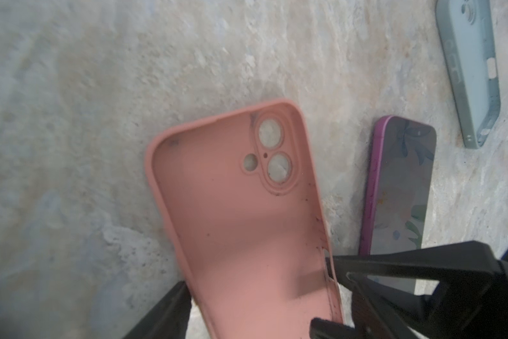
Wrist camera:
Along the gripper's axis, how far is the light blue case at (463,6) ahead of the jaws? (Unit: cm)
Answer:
17.9 centimetres
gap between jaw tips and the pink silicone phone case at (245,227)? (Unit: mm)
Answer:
30 millimetres
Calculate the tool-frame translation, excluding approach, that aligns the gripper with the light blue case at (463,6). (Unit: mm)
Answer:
182 millimetres right; 124 millimetres up
